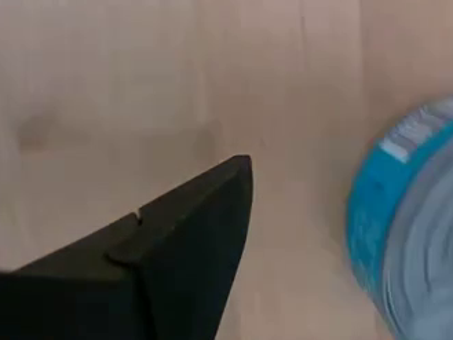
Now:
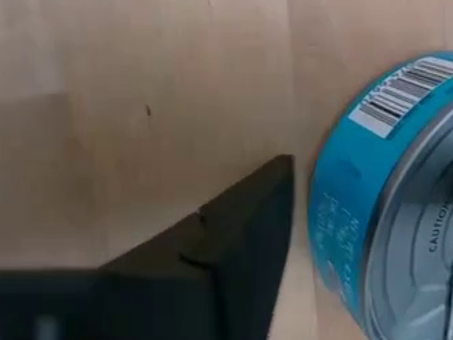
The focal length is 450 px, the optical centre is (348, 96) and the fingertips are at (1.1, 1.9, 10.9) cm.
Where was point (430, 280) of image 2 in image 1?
[443, 283]
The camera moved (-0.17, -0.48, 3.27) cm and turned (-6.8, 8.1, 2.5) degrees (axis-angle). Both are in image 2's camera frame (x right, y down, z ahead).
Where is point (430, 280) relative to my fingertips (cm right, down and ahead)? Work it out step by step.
Same point in image 1: (443, 283)
Lens distortion: small
Corrected for the turn = (443, 283) rotated by (6.8, -8.1, -2.5) degrees = (382, 217)
Parallax in y = 217 − 280 = -63 px
Pixels from centre = 217 − 96 = 121 px
Depth = (focal length × move down − pixels from centre × move ahead) ÷ parallax = (450 × (-0.48) − 121 × 3.27) ÷ (-63) = (-216 − 395.67) ÷ (-63) = -611.67 ÷ (-63) = 9.7 cm
Right of the camera = (x − centre x) × depth ÷ focal length = (430 − 348) × 9.7 ÷ 450 = 1.8 cm
Down from the camera = (y − centre y) × depth ÷ focal length = (280 − 96) × 9.7 ÷ 450 = 4.0 cm
Offset = (right, down, depth) − fingertips = (1.8, 4.0, 9.7) − (1.1, 1.9, 10.9) = (0.7, 2.1, -1.2) cm
Would the fingertips close on that exact spot? maybe
